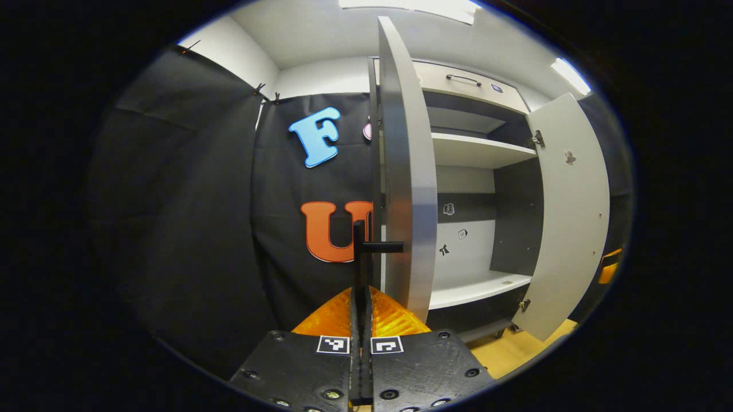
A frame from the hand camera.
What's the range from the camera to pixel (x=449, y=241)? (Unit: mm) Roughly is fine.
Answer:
The depth is 565 mm.
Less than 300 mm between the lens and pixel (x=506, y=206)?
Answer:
No.
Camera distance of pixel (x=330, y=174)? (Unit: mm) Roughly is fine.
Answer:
Roughly 724 mm from the viewpoint.
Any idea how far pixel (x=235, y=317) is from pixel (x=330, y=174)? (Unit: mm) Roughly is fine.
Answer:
846 mm or so.
